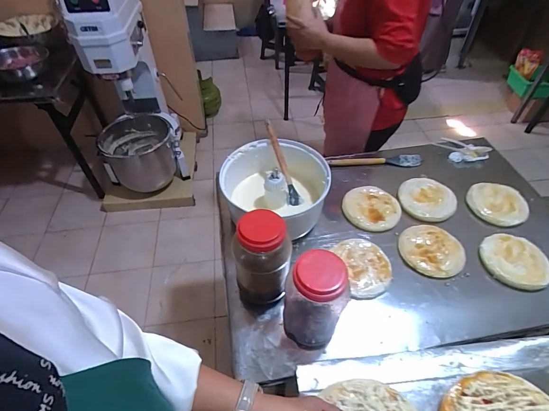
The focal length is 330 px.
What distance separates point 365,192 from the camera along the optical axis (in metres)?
0.938

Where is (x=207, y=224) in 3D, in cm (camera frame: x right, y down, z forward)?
(-38.0, 10.9, 185.2)

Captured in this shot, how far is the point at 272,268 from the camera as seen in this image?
610 mm

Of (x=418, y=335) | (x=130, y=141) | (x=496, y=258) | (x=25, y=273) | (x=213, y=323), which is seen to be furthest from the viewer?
(x=130, y=141)

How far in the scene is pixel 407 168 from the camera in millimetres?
1054

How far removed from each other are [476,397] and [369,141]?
93.9cm

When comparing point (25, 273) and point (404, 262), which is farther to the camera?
point (404, 262)

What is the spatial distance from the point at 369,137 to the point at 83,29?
125.4 centimetres

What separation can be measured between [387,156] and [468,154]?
258 mm

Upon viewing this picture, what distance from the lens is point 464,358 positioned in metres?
0.609

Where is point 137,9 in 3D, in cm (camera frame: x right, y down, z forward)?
(-70.8, -101.8, 169.5)

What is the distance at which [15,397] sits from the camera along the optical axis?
13.1cm

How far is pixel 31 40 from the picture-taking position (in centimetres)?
169.2

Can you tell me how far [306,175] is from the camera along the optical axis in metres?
0.908

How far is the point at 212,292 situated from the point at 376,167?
100.0 cm

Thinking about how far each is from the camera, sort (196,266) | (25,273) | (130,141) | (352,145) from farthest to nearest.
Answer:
(130,141) → (196,266) → (352,145) → (25,273)

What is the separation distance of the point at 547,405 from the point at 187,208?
1761 millimetres

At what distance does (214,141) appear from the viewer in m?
2.660

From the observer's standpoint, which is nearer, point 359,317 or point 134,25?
point 359,317

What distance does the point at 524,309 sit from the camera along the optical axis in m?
0.735

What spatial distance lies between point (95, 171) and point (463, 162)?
6.429 feet

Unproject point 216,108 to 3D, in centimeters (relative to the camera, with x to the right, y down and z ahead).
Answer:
(-49.8, -83.6, 280.9)
